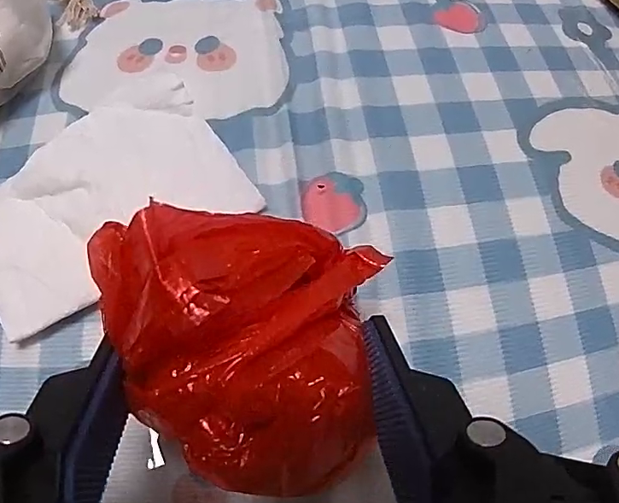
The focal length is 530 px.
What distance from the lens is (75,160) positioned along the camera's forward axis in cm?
17.1

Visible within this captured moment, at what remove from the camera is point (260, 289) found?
0.10 m

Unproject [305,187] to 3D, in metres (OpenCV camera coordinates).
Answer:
(-0.001, -0.021, 0.177)

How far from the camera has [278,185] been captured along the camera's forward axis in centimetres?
17.7

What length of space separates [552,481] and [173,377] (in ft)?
0.22

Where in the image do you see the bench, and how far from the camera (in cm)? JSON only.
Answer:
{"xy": [455, 90], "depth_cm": 19.6}

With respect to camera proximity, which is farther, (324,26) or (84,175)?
(324,26)

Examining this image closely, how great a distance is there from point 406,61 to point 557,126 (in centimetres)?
6.7

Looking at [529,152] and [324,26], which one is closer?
[529,152]

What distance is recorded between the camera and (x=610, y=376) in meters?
0.15

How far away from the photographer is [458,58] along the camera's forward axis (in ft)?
0.67

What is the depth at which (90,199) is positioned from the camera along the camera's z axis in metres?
0.17

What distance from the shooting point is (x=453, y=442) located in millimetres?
77

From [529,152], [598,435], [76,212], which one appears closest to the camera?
[598,435]

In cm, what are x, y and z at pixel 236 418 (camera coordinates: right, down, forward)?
(-1.2, 2.9, 8.8)

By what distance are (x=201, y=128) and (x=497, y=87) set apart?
119mm

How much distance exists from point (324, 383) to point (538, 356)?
0.10m

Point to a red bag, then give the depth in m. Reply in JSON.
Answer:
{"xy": [241, 353], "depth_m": 0.091}

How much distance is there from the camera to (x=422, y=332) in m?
0.16
